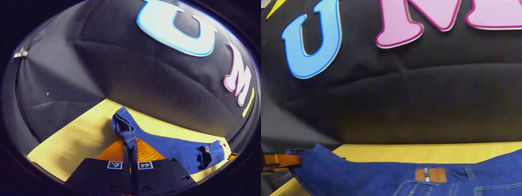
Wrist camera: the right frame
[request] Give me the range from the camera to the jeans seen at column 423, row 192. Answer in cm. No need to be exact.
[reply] Roughly 26 centimeters from the viewpoint.
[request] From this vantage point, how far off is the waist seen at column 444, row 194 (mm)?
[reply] The waist seen at column 444, row 194 sits about 234 millimeters away.
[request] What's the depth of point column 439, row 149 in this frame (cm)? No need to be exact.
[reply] Approximately 44 centimeters.
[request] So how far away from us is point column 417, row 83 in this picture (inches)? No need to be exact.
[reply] I'd say 16 inches.
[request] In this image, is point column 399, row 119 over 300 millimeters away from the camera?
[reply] yes
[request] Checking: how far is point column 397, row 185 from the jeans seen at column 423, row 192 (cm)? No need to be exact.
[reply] I get 7 centimeters.
